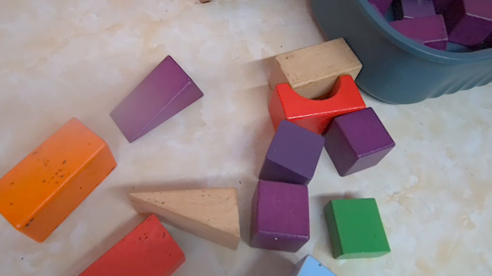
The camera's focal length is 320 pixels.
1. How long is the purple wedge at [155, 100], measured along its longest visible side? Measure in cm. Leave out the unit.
5.9
